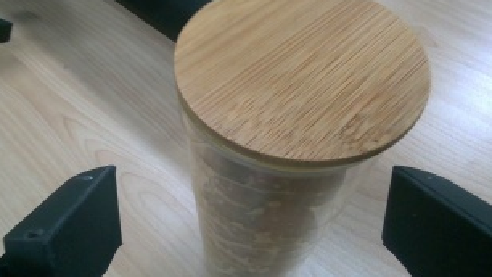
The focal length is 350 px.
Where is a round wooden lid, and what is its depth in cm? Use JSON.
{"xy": [303, 68], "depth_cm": 9.2}
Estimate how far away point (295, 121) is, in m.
0.08
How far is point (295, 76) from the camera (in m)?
0.09
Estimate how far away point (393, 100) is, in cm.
8.6
